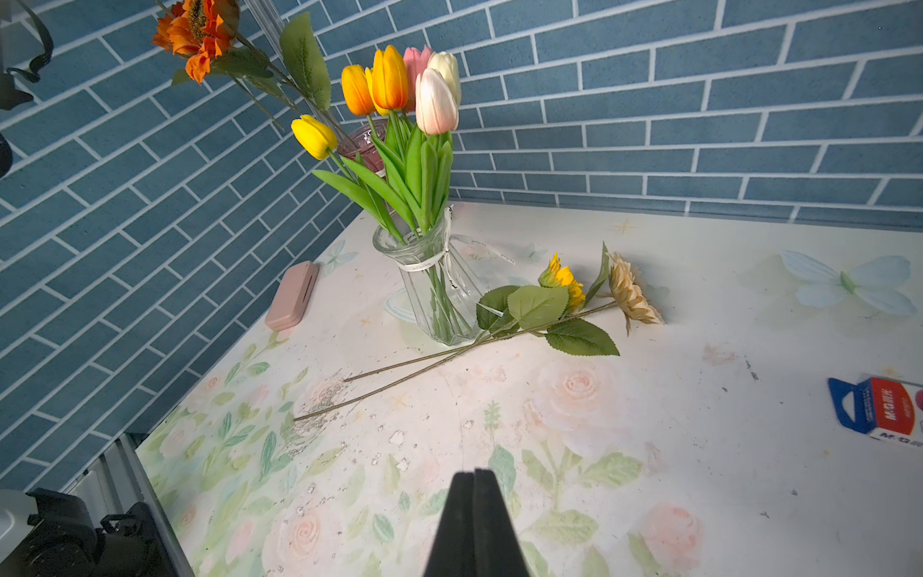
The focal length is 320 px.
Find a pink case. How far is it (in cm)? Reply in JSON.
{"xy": [290, 303], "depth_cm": 65.7}
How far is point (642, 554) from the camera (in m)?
0.28
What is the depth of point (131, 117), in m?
0.55
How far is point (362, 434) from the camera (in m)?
0.45
